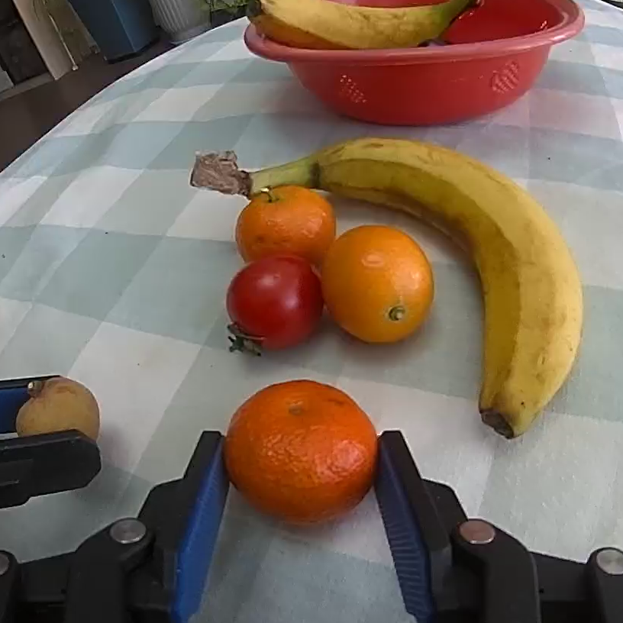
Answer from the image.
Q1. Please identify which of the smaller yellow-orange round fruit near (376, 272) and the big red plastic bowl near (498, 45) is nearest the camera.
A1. the smaller yellow-orange round fruit

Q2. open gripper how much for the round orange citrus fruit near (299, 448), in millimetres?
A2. 35 millimetres

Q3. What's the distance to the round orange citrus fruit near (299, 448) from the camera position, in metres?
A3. Depth: 0.102 metres.

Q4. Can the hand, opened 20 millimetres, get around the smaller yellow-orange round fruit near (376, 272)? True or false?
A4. False

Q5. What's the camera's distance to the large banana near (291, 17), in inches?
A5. Estimated at 7.9 inches.

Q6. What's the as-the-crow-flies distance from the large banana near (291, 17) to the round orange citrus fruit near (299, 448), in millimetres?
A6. Straight line: 208 millimetres.

